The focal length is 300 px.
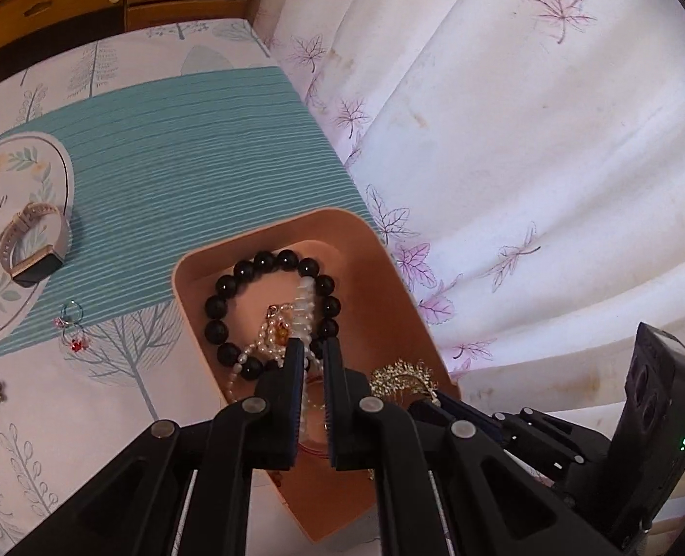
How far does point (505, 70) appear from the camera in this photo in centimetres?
19.4

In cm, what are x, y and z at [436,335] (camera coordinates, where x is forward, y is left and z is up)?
(36.5, -12.1, -7.3)

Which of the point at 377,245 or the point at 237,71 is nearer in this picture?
the point at 377,245

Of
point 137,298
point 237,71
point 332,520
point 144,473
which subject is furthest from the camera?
point 237,71

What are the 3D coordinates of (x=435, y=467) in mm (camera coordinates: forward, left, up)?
(69, -27, -54)

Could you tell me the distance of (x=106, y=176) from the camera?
0.170m

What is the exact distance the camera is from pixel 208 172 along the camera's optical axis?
8.16 inches

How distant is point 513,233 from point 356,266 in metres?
0.199

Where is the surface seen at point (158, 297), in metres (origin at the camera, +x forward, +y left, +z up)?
(0.168, 0.119, -0.014)

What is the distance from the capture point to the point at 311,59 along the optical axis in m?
0.467

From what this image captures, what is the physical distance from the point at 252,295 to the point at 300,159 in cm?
12.9

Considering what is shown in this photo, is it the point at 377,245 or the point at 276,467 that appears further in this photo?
the point at 377,245

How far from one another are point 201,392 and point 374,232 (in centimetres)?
15.2

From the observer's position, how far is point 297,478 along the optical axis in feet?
0.544

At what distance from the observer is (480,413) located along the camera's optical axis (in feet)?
0.490

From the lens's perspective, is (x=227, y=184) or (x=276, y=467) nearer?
(x=276, y=467)

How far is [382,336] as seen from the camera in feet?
0.722

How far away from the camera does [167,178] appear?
0.629 ft

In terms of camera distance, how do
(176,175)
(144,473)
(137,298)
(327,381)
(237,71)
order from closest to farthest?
(144,473)
(327,381)
(137,298)
(176,175)
(237,71)

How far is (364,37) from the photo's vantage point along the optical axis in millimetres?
320

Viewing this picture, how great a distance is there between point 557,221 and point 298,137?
26.2 centimetres

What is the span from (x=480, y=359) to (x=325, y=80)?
18.93 inches

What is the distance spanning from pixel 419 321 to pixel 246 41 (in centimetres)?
37.8
